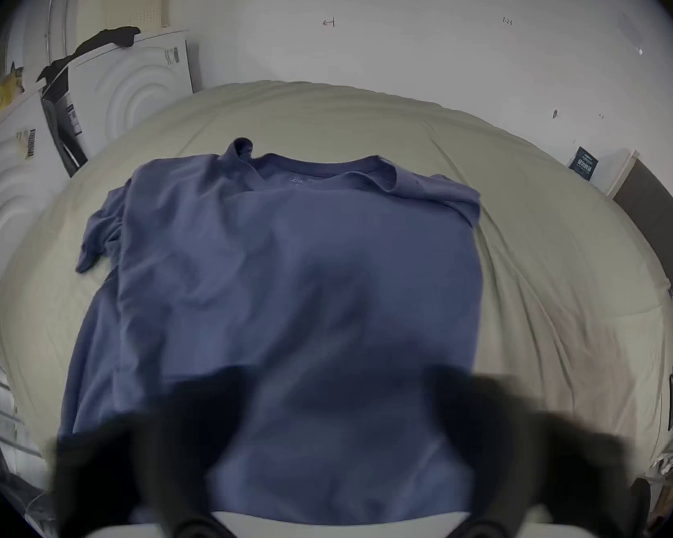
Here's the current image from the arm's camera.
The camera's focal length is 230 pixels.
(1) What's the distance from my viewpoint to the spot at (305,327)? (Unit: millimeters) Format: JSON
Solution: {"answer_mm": 122}
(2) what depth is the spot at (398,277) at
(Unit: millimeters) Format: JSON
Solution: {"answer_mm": 149}
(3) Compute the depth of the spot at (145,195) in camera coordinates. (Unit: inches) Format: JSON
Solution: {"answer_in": 7.0}
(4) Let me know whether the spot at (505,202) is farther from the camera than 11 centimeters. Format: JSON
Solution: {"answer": true}
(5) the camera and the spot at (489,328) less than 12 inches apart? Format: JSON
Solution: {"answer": true}
